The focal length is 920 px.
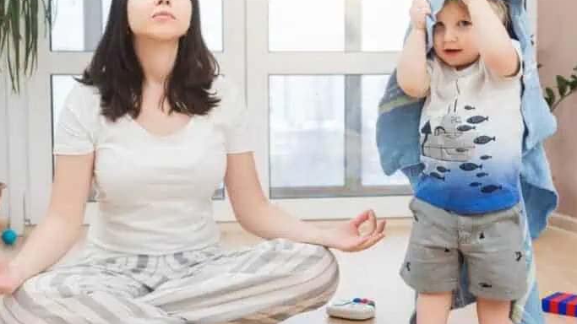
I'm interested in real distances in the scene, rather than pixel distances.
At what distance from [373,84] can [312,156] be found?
0.42 meters

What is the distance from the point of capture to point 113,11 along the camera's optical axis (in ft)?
6.71

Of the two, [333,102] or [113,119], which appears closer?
[113,119]

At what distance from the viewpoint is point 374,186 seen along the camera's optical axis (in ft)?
13.5

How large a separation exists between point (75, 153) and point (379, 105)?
2.17 feet

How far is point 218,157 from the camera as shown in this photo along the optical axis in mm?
2105

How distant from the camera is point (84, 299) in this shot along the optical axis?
184 cm

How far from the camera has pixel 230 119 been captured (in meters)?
2.14

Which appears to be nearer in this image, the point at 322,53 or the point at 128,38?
the point at 128,38

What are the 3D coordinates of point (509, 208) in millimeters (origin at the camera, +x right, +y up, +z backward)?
(430, -91, -1792)

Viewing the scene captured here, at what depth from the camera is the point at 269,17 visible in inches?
156

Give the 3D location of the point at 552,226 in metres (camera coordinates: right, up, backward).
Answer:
(1.11, -0.27, -3.89)

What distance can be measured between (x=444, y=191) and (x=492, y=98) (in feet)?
0.66

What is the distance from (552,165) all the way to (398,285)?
4.84 feet

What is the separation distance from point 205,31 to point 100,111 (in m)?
1.97

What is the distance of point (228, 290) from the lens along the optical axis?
1.99 metres

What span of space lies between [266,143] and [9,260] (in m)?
1.26

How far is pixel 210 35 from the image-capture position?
3.95 metres

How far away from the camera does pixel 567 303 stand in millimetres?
2319

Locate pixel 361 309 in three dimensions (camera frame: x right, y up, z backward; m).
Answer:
(0.18, -0.37, -2.30)

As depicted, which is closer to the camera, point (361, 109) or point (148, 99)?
point (148, 99)
